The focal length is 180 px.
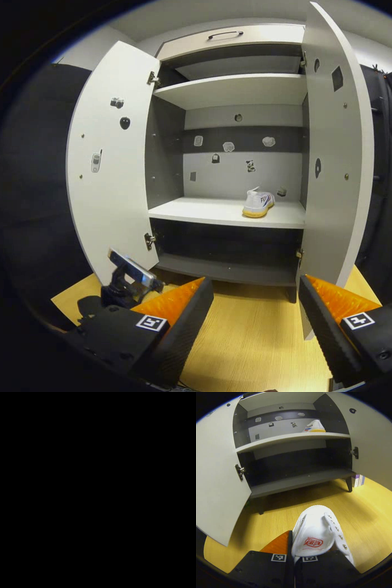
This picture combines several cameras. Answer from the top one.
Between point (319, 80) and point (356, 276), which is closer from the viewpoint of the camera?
point (319, 80)

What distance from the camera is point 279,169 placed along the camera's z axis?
2.030 feet

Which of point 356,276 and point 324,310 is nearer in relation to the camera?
point 324,310

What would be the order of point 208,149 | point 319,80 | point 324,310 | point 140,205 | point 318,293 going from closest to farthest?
point 324,310, point 318,293, point 319,80, point 140,205, point 208,149

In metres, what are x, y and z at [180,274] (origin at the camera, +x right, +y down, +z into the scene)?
(-0.088, 0.370, 0.694)

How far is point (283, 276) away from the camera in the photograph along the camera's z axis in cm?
42.5

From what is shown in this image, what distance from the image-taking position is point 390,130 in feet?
1.548

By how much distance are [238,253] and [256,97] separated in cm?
64.3

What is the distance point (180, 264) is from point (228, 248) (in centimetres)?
20.1

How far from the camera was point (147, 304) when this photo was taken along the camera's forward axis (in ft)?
0.324

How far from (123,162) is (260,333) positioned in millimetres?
640

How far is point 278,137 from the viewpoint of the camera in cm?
59.5

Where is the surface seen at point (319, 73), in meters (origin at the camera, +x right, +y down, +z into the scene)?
(0.191, -0.260, 0.191)

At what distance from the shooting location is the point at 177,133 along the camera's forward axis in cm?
71.2

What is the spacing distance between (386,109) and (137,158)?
1281 mm

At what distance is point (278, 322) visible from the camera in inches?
14.18

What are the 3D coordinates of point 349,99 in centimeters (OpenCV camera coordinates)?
(15.2, -12.7, 11.3)

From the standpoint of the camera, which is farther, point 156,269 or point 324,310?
point 156,269

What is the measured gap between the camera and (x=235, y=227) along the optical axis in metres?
0.731

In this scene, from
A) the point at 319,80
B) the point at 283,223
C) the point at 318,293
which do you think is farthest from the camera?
the point at 283,223

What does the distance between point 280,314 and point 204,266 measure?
302mm

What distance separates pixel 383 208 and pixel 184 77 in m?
1.290

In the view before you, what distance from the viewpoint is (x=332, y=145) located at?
0.184 meters
